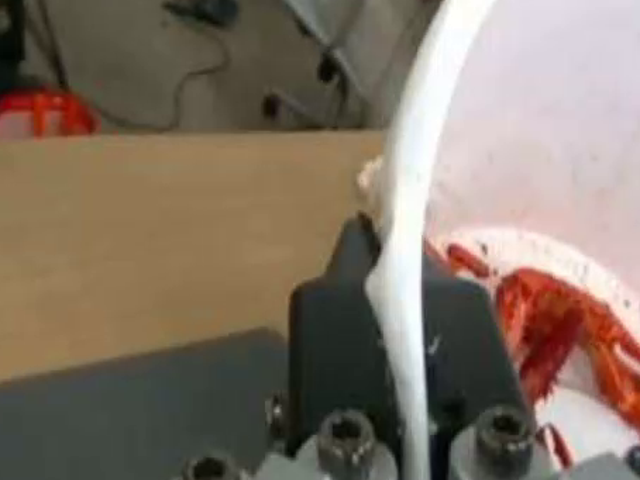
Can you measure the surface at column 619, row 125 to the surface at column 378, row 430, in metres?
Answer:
around 0.147 m
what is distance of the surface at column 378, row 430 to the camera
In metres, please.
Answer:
around 0.103 m
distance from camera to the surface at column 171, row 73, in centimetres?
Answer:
around 265.4 cm
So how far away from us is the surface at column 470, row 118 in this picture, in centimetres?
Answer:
around 19.7 cm
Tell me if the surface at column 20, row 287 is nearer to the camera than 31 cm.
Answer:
no
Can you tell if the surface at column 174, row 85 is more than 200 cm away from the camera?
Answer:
yes
